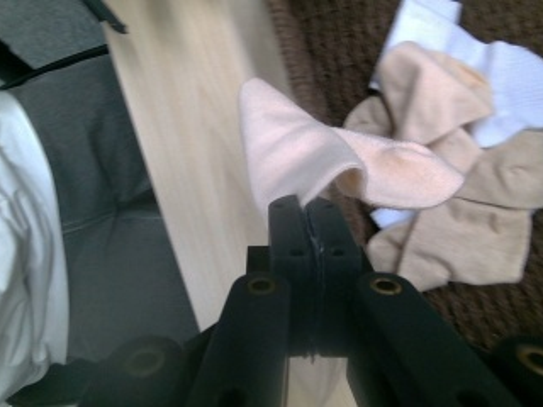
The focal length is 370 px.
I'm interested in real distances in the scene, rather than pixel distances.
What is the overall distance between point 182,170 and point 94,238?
0.182 m

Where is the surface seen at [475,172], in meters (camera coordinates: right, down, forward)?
(0.157, -0.024, 0.284)

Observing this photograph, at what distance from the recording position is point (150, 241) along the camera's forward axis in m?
0.445

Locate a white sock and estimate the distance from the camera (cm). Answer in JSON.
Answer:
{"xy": [528, 94], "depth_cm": 28.1}

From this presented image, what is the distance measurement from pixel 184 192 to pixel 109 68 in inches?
8.34

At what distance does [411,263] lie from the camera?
0.284 metres

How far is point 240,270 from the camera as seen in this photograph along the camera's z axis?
0.333m

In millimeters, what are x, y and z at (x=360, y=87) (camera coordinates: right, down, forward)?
(76, -99, 315)

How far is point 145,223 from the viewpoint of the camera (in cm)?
46.0

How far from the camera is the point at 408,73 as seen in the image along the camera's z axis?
10.79 inches

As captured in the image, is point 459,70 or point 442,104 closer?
point 442,104

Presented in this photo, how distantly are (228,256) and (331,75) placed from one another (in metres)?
0.184

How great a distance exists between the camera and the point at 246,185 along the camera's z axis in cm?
33.3

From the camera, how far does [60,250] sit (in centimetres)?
41.3

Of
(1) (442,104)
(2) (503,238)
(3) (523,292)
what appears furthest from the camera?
(3) (523,292)

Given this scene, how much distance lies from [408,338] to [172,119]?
321 millimetres

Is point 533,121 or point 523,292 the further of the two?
point 523,292

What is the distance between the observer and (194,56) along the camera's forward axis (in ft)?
1.110

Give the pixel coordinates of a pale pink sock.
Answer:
(307,153)
